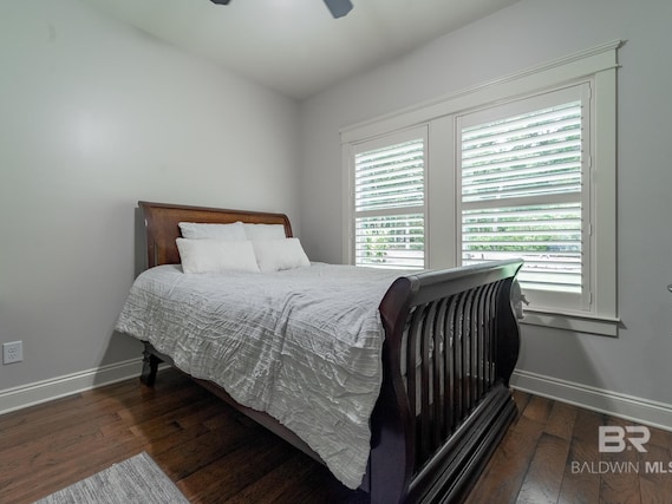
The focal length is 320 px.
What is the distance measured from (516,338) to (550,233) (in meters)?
0.76

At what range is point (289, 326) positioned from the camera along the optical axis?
1.20 meters

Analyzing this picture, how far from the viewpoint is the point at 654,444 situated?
162cm

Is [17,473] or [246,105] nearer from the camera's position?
[17,473]

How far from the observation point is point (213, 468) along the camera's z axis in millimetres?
1448

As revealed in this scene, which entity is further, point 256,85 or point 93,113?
point 256,85

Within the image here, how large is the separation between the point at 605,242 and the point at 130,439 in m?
2.89

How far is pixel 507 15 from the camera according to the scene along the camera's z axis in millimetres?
2248

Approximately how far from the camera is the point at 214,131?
2.99m

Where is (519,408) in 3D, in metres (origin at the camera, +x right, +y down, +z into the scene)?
(1.14, 0.97, 1.97)

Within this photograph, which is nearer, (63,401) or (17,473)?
(17,473)

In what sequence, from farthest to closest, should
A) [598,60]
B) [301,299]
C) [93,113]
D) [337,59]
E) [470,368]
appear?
[337,59] > [93,113] > [598,60] > [470,368] > [301,299]

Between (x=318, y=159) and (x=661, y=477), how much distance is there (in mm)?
3414

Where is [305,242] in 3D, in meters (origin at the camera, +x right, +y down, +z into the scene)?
(-0.36, -0.11, 3.79)

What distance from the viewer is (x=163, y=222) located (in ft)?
8.28

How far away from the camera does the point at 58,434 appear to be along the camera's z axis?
68.3 inches

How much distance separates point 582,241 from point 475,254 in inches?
26.0

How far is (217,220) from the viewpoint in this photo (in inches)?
114

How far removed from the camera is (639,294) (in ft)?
6.01

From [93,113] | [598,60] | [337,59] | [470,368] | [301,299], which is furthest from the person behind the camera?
[337,59]

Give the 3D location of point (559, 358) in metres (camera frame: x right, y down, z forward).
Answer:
(1.47, 0.70, 2.09)

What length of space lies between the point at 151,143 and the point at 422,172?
224cm

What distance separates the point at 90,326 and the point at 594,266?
3427 millimetres
